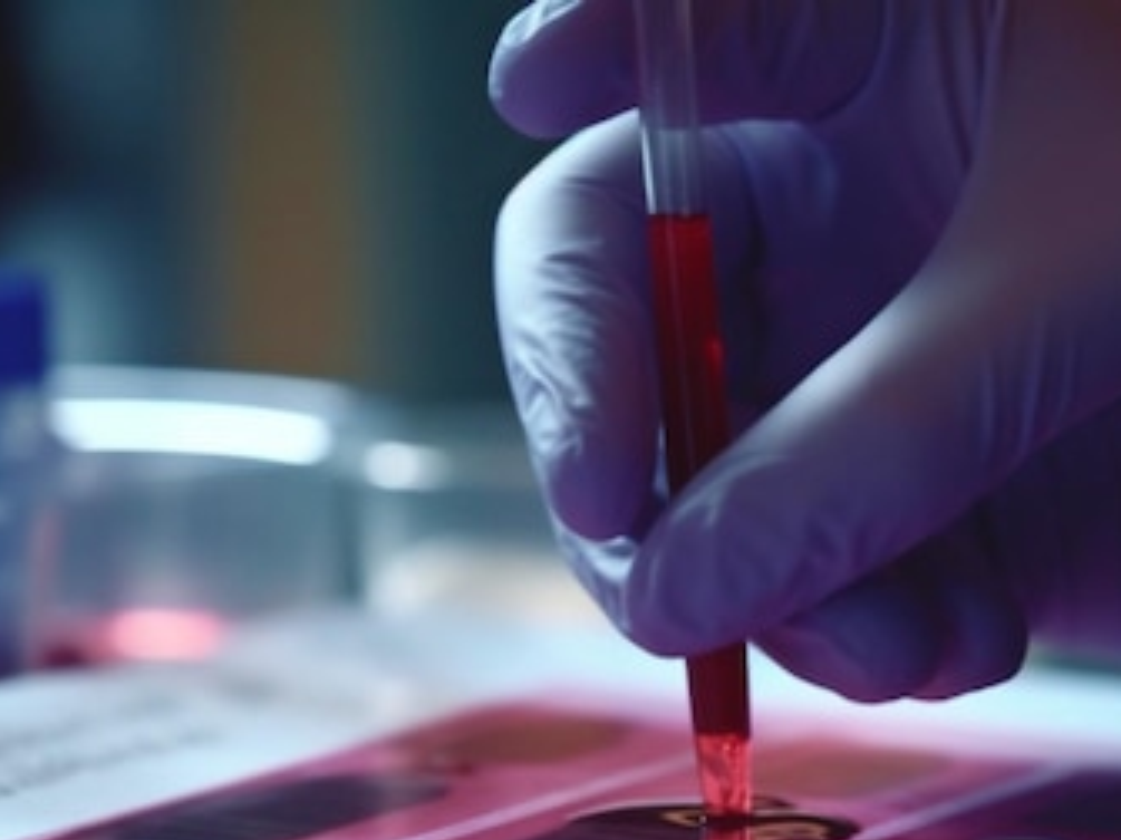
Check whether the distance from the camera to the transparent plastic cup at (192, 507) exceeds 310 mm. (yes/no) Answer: yes
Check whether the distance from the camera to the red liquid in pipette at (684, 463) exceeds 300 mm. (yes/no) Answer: yes
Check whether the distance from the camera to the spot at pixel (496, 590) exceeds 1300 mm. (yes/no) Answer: no
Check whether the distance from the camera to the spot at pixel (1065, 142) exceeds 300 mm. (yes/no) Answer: yes
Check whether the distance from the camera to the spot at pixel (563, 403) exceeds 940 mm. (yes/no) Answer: no
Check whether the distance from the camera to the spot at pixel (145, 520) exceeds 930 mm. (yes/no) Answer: no
